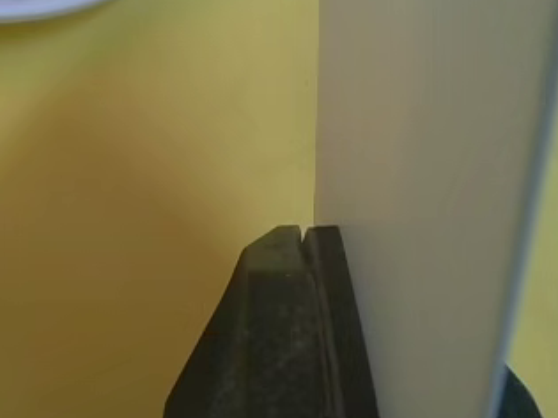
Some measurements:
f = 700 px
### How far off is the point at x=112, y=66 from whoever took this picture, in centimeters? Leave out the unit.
14.1

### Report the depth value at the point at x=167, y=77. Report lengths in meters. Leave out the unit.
0.148

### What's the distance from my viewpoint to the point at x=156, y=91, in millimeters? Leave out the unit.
145

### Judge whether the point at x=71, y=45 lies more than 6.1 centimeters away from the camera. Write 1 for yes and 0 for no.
1

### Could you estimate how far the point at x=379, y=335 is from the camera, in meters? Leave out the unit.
0.063

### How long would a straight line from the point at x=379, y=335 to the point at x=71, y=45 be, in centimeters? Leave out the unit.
10.0

